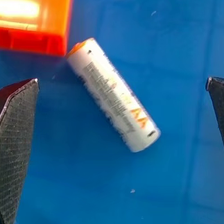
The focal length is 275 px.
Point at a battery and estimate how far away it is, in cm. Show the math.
Position in the image: (113, 95)
Opposite edges: (76, 44), (149, 146)
Size in pixels = √((149 - 76)² + (146 - 44)²) = 125 px
Real size ≈ 5.6 cm
Depth = focal length · real size / size in pixels = 275 · 5.6 / 125 = 12.3 cm
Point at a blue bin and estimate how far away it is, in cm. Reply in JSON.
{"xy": [197, 9], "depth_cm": 14.6}
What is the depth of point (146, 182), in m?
0.130
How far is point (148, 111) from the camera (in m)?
0.136
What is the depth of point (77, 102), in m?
0.133
